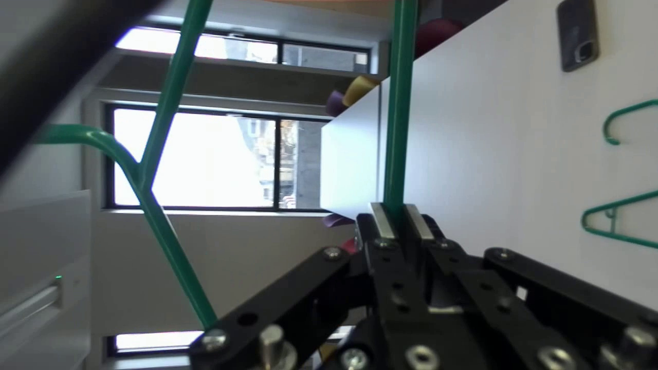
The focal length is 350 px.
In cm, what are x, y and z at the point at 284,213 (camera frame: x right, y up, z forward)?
(-38.1, -28.2, 342.2)

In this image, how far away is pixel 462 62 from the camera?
1.093m

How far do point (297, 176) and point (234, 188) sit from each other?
0.634m

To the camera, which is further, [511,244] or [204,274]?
[204,274]

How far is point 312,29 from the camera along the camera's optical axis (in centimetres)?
320.8

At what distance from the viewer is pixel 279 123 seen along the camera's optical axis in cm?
350.6

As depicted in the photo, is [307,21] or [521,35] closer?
[521,35]

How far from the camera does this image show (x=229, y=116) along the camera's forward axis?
3.370 meters

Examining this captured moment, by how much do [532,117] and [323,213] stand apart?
2.848m

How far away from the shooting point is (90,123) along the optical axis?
2.983 metres

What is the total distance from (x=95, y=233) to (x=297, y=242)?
1.735 m

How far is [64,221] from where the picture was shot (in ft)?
6.195

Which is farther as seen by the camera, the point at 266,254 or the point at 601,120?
the point at 266,254

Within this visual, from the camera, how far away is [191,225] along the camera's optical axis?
3152mm

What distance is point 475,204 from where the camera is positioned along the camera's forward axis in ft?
3.343

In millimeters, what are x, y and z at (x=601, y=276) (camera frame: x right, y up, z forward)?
(516, -171, 654)

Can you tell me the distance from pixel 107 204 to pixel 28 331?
5.387 ft
